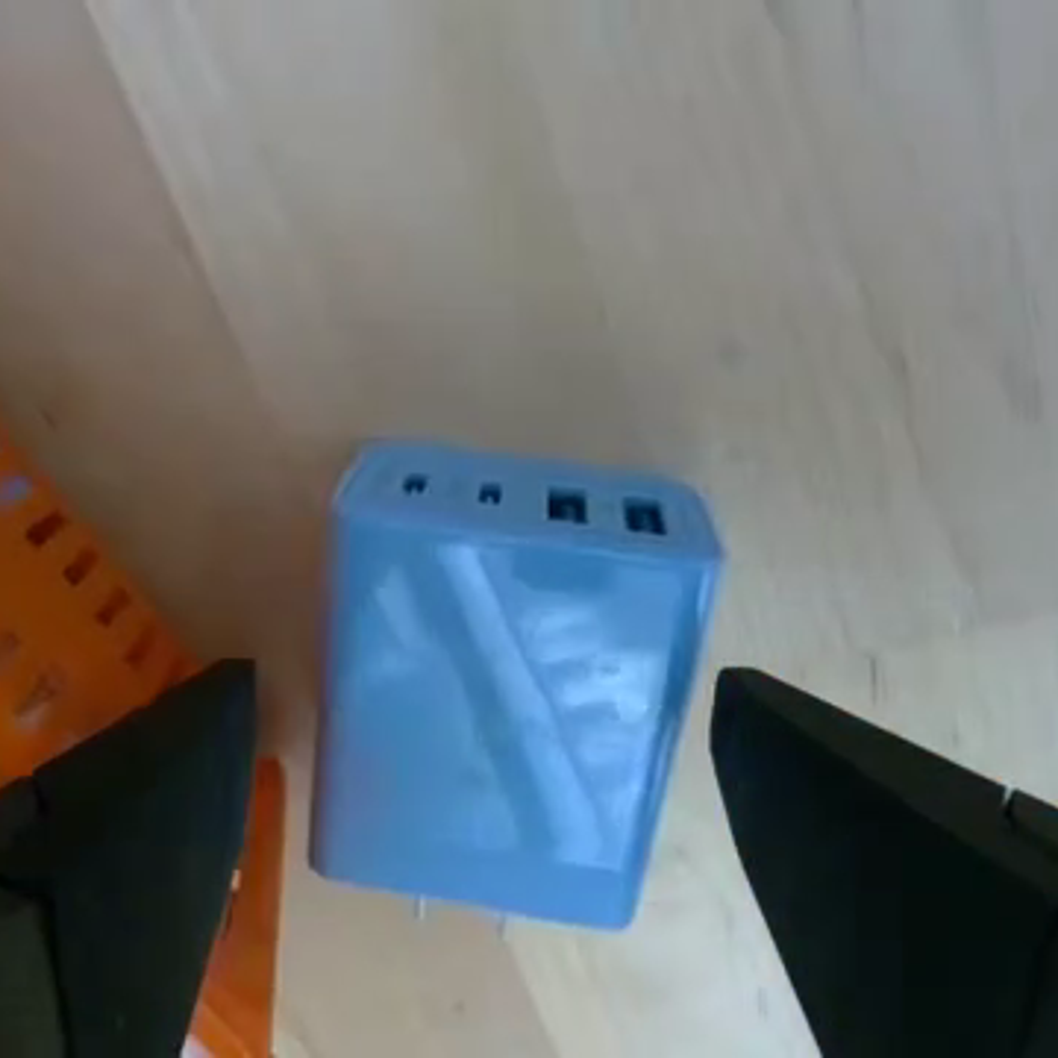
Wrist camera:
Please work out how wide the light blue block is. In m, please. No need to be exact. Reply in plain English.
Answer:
The real width of the light blue block is roughly 0.04 meters.
